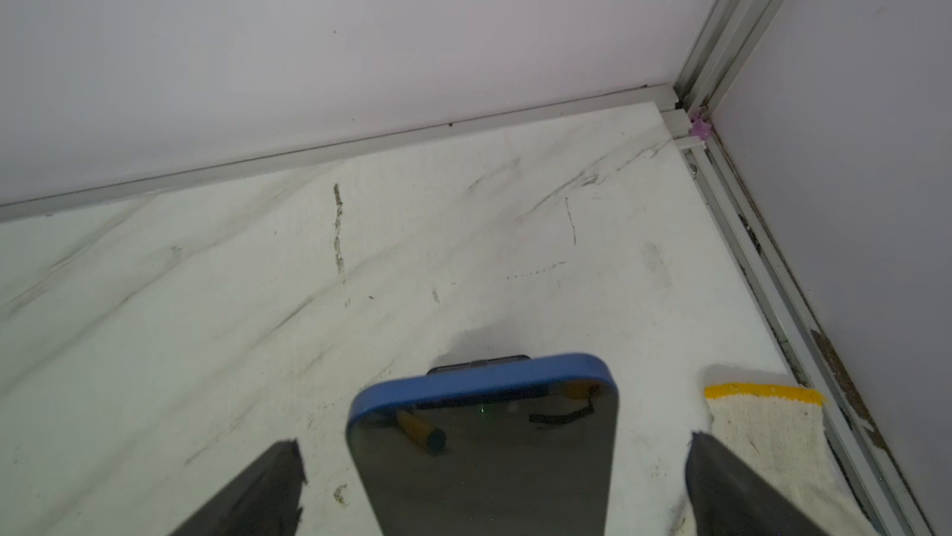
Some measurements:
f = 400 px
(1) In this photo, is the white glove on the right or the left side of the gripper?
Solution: right
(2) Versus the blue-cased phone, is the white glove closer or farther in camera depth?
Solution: farther
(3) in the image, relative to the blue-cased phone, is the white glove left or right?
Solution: right
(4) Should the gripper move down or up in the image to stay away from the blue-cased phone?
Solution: up
